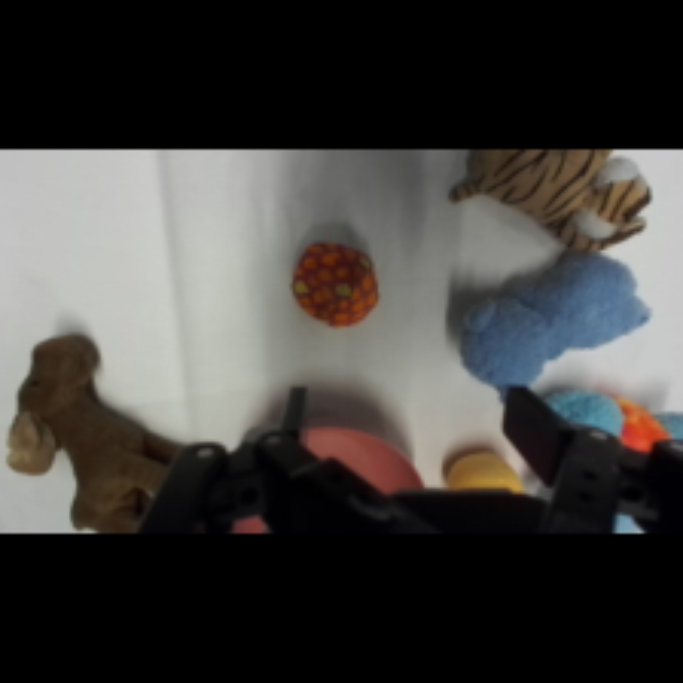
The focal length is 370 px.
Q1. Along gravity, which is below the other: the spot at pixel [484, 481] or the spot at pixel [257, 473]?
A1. The spot at pixel [484, 481]

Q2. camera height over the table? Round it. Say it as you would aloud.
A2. Thirty-three centimetres

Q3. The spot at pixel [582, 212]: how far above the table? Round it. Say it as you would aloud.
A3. Five centimetres

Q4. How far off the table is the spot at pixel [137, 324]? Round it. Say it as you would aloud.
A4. Zero centimetres

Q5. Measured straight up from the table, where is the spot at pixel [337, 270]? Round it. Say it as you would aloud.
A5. Four centimetres

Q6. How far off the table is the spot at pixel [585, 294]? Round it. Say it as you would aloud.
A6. Five centimetres

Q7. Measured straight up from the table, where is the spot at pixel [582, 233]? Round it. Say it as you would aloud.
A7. Four centimetres

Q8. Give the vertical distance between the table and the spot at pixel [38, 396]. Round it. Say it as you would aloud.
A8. Five centimetres

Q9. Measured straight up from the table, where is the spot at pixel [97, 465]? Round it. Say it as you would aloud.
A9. Five centimetres

